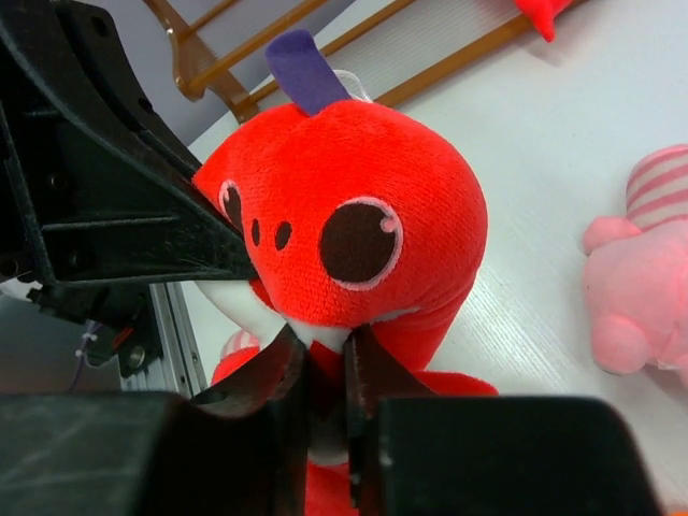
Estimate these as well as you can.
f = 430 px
If the pink pig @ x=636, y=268 were pushed a little toward the right edge of the frame, would it get farther from the centre?
Answer:
yes
Suppose the robot is aiming for the red monster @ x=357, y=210 but is positioned above the pink pig by mistake. To fix this, should it move right or left?
Answer:
left
If the gripper traveled in a straight line from the camera to each object, which trip would be longer, the red monster or the pink pig?
Answer:
the pink pig
